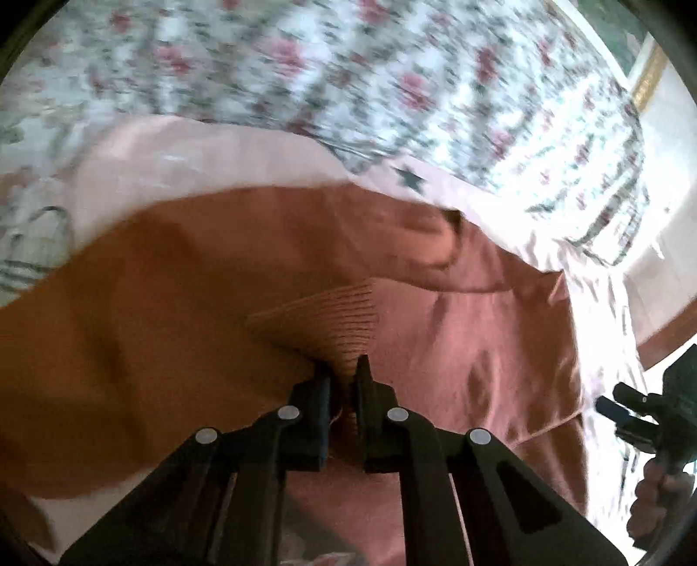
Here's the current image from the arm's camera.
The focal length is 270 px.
floral bedspread pixel: (349, 65)
range to the rust-orange knit sweater at (174, 305): 14 centimetres.
the pink cloth at (196, 157) observed depth: 21 centimetres.
